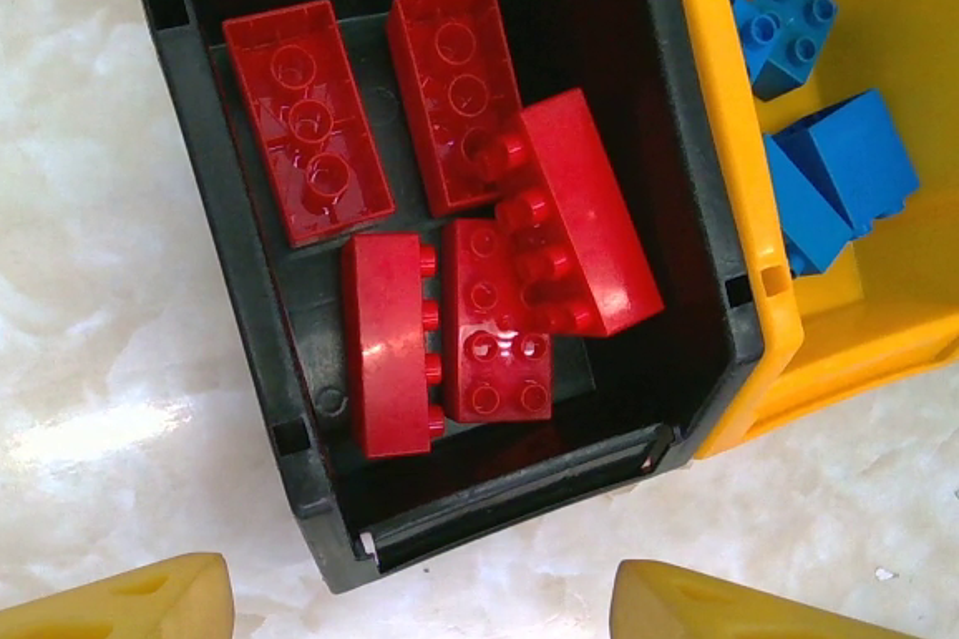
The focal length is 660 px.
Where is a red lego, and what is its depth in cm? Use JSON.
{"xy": [289, 57], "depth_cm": 18.7}
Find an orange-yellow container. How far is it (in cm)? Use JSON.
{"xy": [853, 329], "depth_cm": 22.5}
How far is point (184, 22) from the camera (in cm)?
12.9
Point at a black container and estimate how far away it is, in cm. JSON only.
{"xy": [596, 22], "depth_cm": 17.4}
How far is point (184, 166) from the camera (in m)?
0.205
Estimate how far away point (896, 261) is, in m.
0.240
